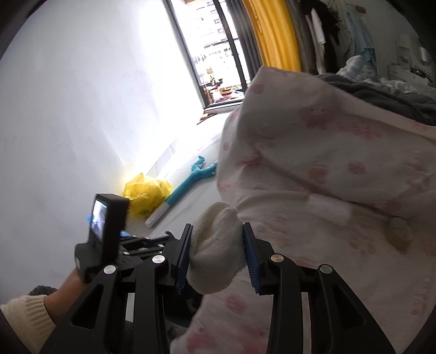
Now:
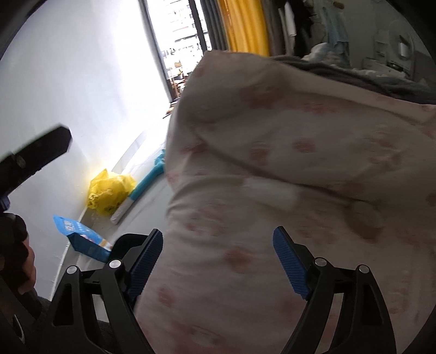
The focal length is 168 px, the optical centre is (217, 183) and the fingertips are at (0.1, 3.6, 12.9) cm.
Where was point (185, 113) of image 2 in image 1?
[245, 128]
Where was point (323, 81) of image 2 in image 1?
[370, 107]
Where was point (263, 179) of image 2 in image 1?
[322, 197]
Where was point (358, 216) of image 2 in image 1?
[394, 230]
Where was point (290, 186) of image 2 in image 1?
[344, 203]
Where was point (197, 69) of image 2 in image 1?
[256, 85]
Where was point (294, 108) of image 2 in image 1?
[345, 131]
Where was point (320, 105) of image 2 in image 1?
[367, 129]
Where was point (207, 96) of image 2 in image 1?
[268, 113]
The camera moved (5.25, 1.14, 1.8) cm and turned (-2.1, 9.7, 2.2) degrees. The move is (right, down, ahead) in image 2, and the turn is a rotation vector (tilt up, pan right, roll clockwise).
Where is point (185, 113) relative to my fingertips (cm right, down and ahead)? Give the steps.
Match in image 1: (245, 128)
Lens distortion: too large to triangulate
Depth by eye ≈ 26.8 cm
Right of the camera ≈ -5.6 cm
Down from the camera ≈ -12.0 cm
From the fingertips = (right, down, depth) - fingertips = (-5.6, -12.0, 26.8) - (0.1, 3.6, 12.9) = (-5.7, -15.6, 13.9) cm
Would the fingertips close on that exact spot? no
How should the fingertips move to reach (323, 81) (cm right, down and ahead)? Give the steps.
Match in image 1: (370, 107)
Lens distortion: too large to triangulate
Depth by eye ≈ 15.6 cm
Right of the camera ≈ 13.7 cm
Down from the camera ≈ -13.3 cm
From the fingertips = (right, down, depth) - fingertips = (13.7, -13.3, 15.6) - (0.1, 3.6, 12.9) = (13.6, -16.9, 2.7) cm
Would the fingertips close on that exact spot? no
